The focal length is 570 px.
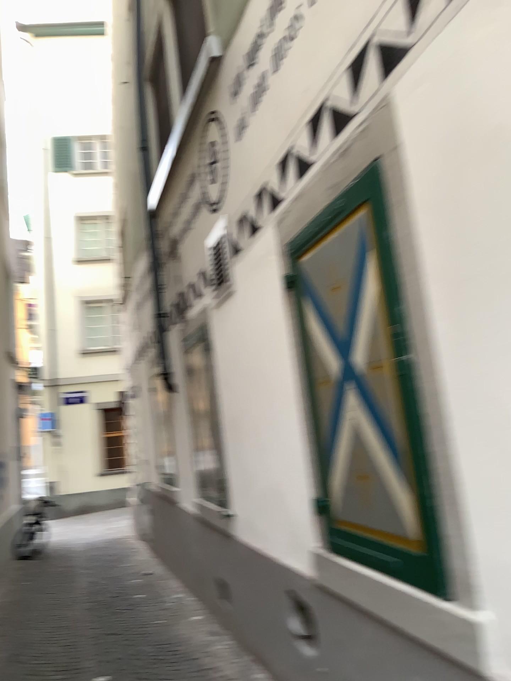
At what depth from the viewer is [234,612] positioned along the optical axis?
4.43 meters

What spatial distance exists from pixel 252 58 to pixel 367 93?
1.44m

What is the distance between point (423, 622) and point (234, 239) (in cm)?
262

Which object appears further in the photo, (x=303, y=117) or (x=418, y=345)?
(x=303, y=117)

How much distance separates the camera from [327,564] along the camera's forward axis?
2684mm

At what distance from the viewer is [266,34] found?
3025 mm

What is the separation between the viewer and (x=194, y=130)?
461 cm

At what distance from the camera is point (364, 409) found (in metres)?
2.28

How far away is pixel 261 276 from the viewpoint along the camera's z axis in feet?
10.9

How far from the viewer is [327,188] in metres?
2.46

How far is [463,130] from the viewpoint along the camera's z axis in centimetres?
160

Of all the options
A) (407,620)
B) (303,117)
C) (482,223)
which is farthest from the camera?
(303,117)

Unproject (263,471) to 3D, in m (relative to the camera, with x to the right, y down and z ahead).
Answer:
(0.04, 0.84, 3.61)

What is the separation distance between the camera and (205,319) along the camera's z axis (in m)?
4.82

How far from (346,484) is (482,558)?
0.87 metres

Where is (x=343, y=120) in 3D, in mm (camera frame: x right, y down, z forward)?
(350, -883, 2291)

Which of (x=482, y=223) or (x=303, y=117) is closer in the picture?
(x=482, y=223)

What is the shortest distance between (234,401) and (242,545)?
3.47 ft

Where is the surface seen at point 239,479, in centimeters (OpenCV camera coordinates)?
(-12, 102, 415)

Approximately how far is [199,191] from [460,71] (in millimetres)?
3247

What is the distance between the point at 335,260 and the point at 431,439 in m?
0.91

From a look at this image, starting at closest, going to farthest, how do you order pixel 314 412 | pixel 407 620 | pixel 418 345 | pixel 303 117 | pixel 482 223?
1. pixel 482 223
2. pixel 418 345
3. pixel 407 620
4. pixel 303 117
5. pixel 314 412

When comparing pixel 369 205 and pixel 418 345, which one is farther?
pixel 369 205
